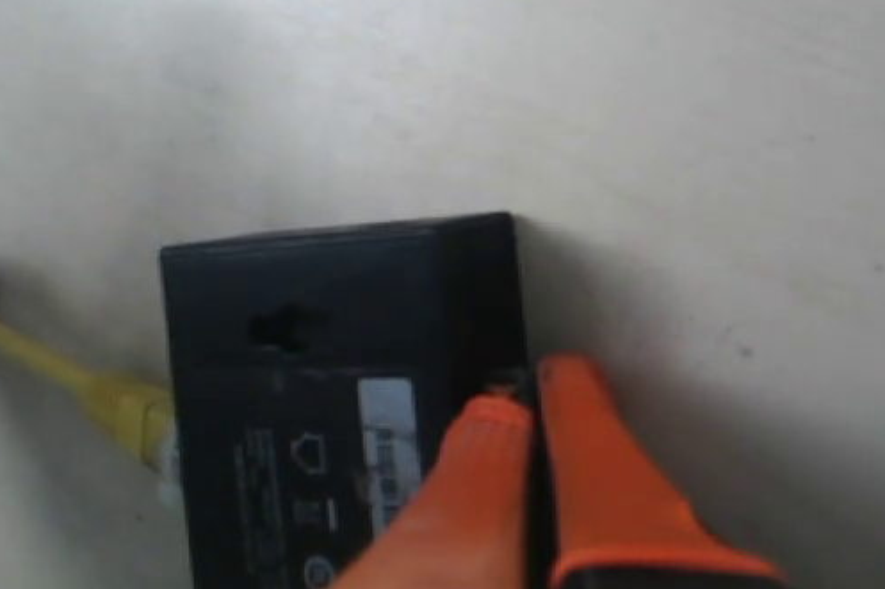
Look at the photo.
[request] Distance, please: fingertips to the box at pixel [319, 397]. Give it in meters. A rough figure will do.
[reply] About 0.03 meters straight-line.
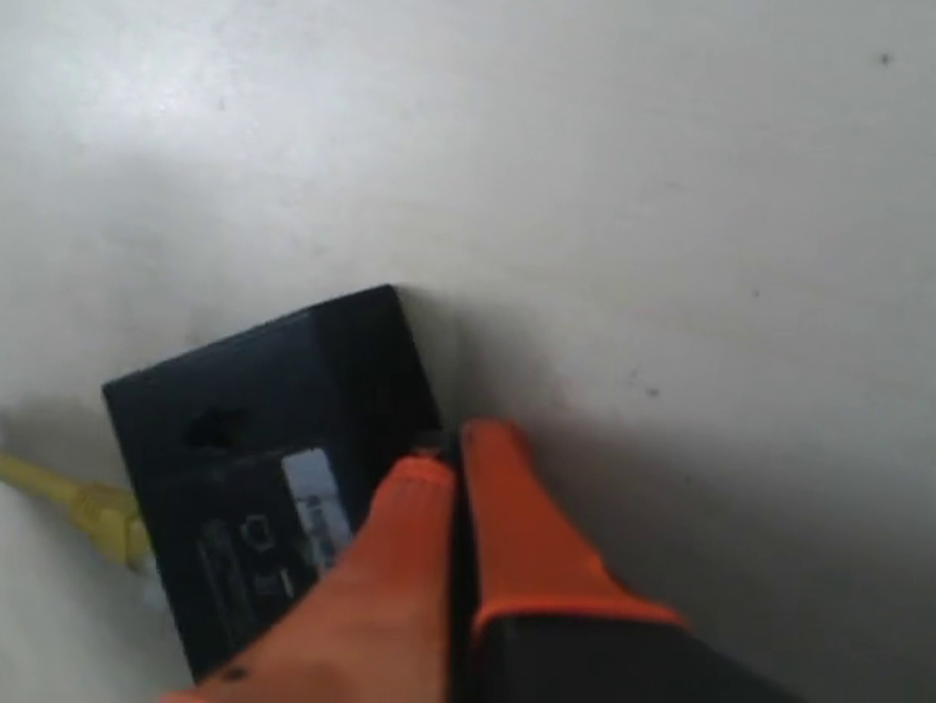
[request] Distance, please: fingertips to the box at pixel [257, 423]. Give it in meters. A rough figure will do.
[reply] About 0.03 meters straight-line.
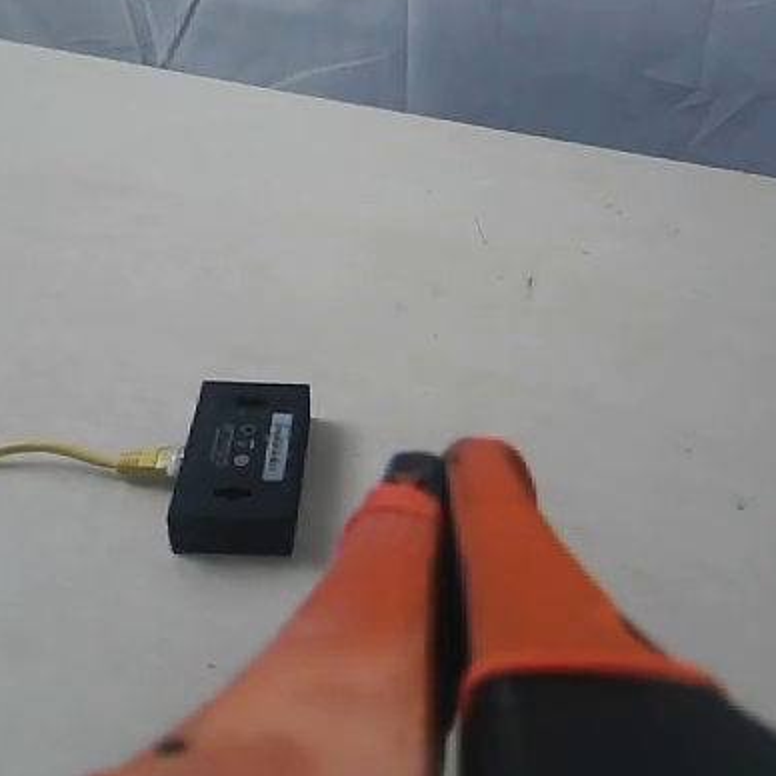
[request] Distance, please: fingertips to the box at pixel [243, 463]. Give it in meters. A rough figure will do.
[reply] About 0.35 meters straight-line.
